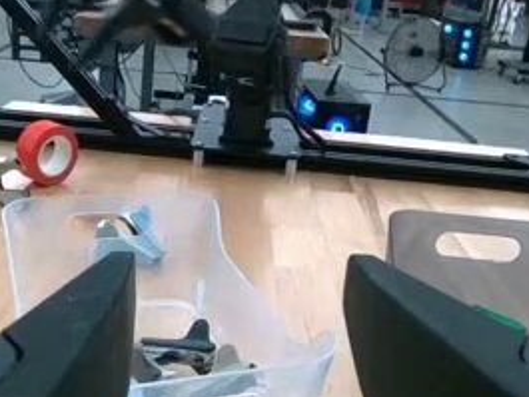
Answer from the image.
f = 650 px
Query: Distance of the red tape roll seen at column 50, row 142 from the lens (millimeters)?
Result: 688 millimeters
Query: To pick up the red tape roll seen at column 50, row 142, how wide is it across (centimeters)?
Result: 6.3 centimeters
